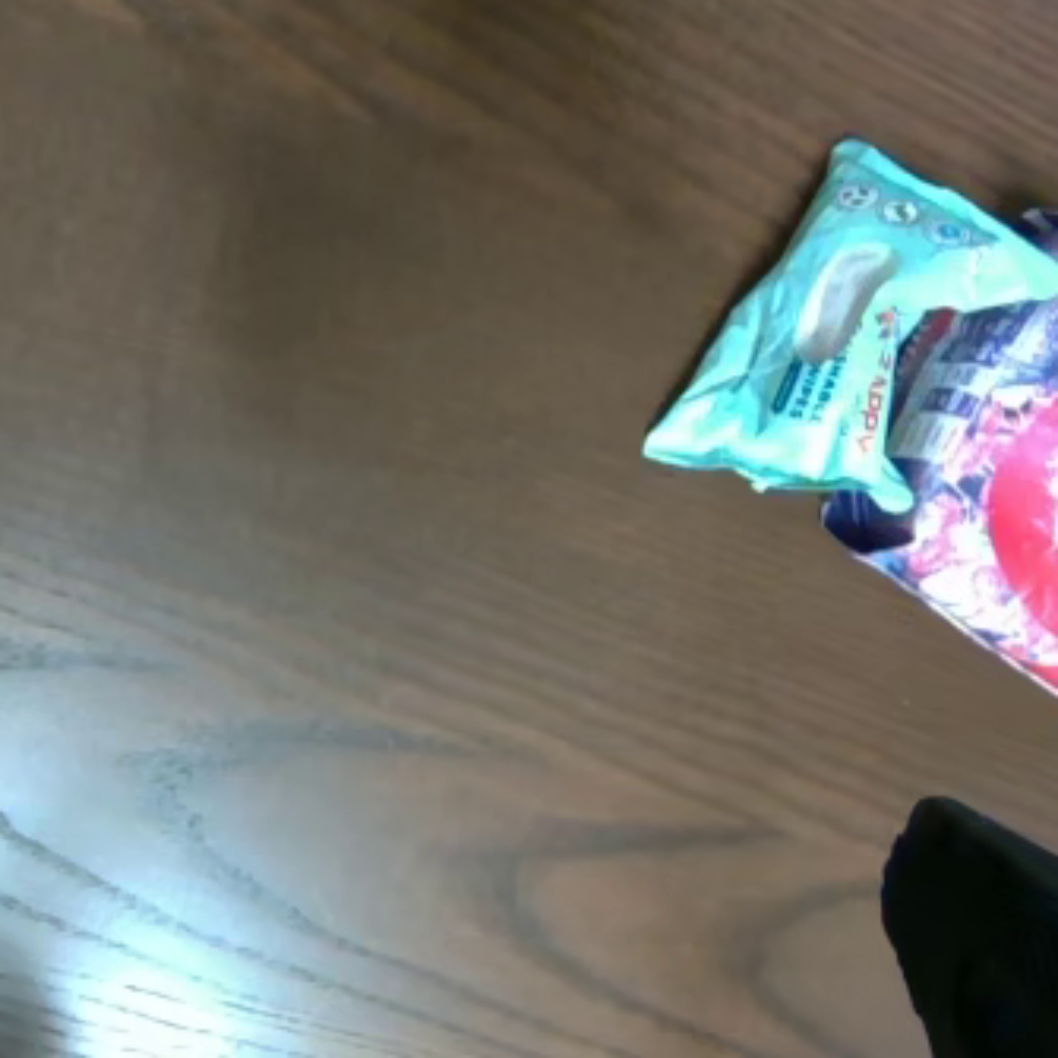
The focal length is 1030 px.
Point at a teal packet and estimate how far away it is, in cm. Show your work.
Pixel: (778, 415)
Opposite edges: (776, 487), (962, 201)
Apparent size = √((962 - 776)² + (487 - 201)²) = 341 px
Real size ≈ 10.5 cm
Distance = focal length × real size / apparent size = 1030 × 10.5 / 341 = 31.7 cm
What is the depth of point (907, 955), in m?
0.092
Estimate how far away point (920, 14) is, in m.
0.357
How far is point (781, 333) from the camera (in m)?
0.322
